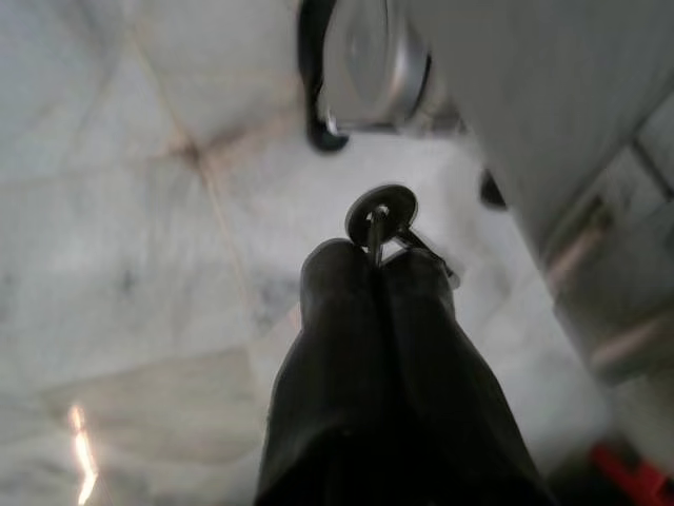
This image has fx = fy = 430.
Can you tell how far pixel (84, 84) is from the camera? 52.7 cm
Can you tell how far pixel (27, 302) is from the camera? 64.8 cm
Can you tell how far pixel (140, 313) is from the camera? 68.5 cm
Can you tell how far pixel (425, 164) is from the camera? 62.2 cm
Can you tell how far pixel (553, 367) is from the camera? 84.8 cm
Can you tell how far pixel (248, 205) is from the camera? 62.3 cm
Camera distance of pixel (204, 270)? 66.3 cm
